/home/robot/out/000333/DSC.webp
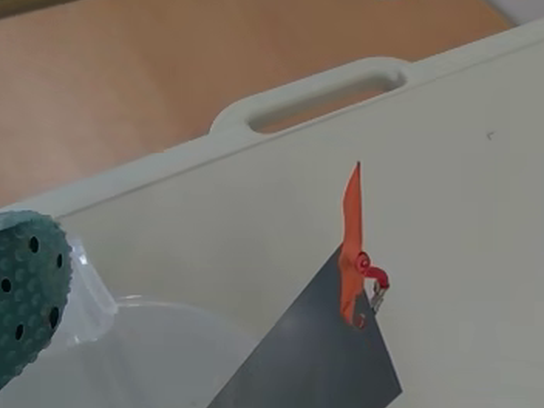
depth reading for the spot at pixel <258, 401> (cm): 16.2
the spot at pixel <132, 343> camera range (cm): 27.3
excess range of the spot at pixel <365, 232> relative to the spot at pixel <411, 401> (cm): 5.2
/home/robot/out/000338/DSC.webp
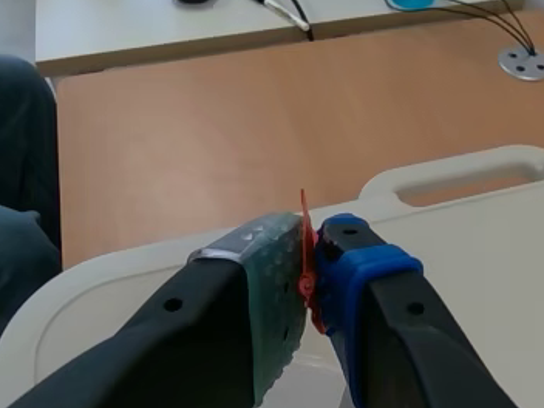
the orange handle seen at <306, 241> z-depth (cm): 12.8
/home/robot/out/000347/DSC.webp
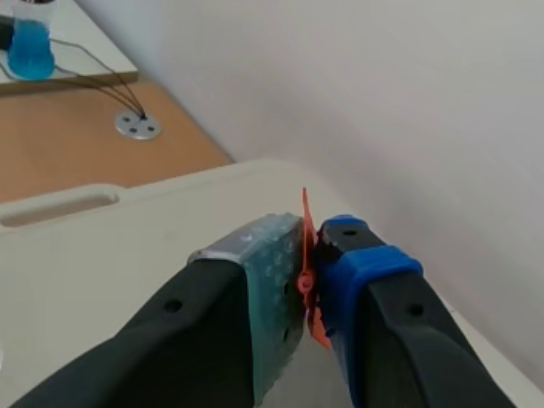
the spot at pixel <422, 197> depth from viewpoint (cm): 75.3
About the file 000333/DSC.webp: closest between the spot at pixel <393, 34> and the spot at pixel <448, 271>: spot at pixel <448, 271>
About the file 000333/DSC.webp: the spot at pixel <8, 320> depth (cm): 10.3
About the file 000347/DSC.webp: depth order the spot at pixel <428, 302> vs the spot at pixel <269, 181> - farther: spot at pixel <269, 181>
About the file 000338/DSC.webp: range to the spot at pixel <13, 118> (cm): 115.4
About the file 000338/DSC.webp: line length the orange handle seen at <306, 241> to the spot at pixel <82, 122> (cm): 65.5
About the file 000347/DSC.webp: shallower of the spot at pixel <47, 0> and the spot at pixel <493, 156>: spot at pixel <493, 156>
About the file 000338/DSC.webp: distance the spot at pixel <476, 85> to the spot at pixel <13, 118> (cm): 82.0
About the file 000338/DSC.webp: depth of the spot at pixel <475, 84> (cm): 74.4
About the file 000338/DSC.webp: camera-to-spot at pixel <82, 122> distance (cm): 73.7
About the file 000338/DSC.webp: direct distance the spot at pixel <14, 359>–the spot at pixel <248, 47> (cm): 61.2
